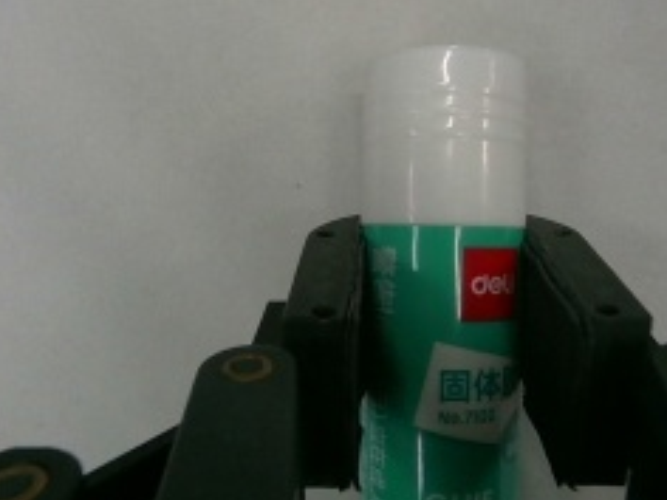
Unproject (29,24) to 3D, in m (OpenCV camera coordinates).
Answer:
(-0.057, -0.043, 0.120)

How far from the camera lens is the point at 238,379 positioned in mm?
64

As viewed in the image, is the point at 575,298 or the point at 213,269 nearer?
the point at 575,298

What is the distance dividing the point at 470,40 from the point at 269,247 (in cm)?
5.2

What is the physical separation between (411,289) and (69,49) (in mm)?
81

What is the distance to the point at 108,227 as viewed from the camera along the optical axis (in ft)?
0.388

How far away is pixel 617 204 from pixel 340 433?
0.218 ft

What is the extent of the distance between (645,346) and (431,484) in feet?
0.120

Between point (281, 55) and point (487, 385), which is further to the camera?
point (281, 55)

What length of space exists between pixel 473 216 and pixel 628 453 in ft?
0.115

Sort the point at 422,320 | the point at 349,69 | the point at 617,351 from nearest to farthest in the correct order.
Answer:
the point at 617,351 → the point at 422,320 → the point at 349,69

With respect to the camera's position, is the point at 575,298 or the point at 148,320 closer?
the point at 575,298

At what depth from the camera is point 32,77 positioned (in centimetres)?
12.0

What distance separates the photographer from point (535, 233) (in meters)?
0.079

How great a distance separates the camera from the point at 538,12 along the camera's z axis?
10.5cm

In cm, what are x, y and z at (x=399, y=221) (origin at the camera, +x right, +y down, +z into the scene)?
(1.0, -0.4, 8.7)

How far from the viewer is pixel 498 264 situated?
79mm

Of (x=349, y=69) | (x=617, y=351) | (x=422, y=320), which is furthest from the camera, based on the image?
(x=349, y=69)

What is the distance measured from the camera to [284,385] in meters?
0.063

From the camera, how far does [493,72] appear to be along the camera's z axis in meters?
0.084

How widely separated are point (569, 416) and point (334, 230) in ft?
0.125

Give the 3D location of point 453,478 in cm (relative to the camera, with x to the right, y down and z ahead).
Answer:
(1.7, 3.2, 8.5)

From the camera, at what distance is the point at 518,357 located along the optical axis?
7.7 cm
